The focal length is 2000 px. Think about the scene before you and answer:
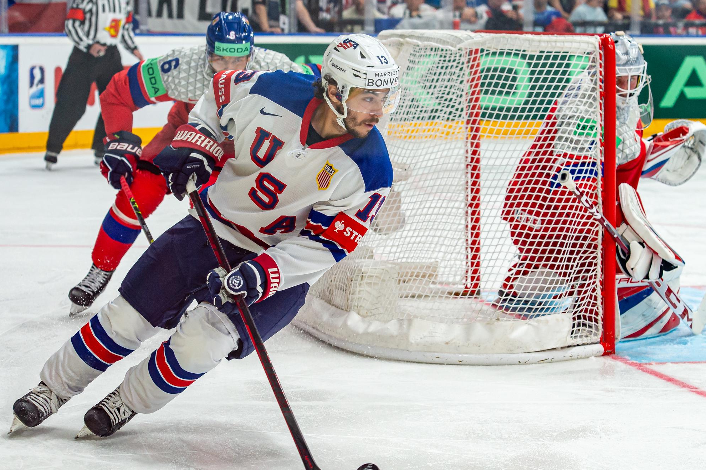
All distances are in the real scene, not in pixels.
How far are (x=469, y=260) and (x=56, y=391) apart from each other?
2574mm

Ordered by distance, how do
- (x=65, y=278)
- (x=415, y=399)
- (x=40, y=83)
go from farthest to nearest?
(x=40, y=83), (x=65, y=278), (x=415, y=399)

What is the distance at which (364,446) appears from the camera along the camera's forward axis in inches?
208

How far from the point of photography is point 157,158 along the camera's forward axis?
5214 mm

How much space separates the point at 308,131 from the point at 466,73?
2.50 m

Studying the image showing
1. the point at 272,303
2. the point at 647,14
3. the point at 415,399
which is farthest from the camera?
the point at 647,14

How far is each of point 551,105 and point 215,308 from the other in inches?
106

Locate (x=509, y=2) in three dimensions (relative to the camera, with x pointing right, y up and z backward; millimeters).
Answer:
(1504, 2239, -19281)

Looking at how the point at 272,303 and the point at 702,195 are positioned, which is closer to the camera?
the point at 272,303

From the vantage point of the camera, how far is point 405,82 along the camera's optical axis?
7.96 m

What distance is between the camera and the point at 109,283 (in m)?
8.81

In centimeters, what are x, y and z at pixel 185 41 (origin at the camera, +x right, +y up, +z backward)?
(-151, 175, -1806)

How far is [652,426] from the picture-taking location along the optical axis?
5656 mm

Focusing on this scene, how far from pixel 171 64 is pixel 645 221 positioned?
1.96 metres

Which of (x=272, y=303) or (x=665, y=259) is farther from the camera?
(x=665, y=259)

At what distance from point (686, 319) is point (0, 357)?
2.60 metres

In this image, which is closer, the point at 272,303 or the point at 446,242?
the point at 272,303

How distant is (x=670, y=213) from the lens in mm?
12759

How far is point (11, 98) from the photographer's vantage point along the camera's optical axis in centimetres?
1641

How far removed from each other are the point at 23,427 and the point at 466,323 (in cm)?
225

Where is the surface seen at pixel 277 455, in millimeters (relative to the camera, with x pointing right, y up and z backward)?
(-194, -566, -5129)

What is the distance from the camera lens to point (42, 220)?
38.3 feet

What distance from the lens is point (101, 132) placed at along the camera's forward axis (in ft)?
54.5
